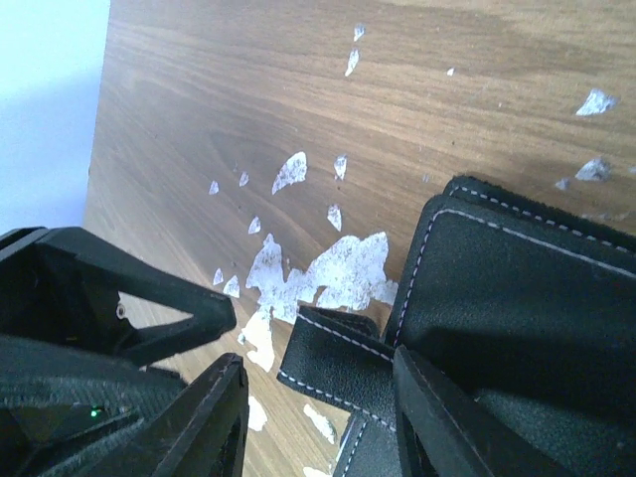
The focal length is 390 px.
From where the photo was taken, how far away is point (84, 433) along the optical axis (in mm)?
119

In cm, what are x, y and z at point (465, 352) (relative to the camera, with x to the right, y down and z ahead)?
(3.6, 2.8, 9.6)

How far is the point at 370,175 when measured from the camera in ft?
0.450

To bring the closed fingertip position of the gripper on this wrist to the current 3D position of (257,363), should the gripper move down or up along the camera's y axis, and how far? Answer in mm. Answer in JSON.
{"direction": "down", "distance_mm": 26}

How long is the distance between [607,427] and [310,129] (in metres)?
0.134

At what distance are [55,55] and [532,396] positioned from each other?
581 millimetres

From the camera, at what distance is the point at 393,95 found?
0.131 metres

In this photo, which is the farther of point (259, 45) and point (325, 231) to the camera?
point (259, 45)

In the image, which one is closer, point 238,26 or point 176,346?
point 176,346

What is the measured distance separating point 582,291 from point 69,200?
61.0cm

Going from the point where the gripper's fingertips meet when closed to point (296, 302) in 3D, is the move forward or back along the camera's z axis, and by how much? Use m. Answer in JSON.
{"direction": "forward", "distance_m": 0.070}

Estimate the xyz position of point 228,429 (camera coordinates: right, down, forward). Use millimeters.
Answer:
(-20, 42, 85)

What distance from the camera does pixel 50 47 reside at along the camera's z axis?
0.454 meters

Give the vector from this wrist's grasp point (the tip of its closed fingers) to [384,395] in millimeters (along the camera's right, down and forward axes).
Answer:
(17, 9, 9)

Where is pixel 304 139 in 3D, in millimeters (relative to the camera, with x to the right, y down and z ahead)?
(-6, -43, 165)

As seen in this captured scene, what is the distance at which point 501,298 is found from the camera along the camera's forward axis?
0.298ft

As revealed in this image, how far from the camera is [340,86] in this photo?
0.491 feet

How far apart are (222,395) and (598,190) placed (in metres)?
0.092

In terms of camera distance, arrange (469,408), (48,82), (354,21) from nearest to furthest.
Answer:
(469,408), (354,21), (48,82)

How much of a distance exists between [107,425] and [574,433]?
12.5cm

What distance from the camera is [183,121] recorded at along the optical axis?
265 mm

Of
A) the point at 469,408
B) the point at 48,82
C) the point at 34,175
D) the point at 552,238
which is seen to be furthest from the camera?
the point at 34,175

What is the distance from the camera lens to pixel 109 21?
43.9 centimetres

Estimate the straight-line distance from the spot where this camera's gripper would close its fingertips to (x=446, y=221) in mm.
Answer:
50

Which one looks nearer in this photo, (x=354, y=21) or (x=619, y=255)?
(x=619, y=255)

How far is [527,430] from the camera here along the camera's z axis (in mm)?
87
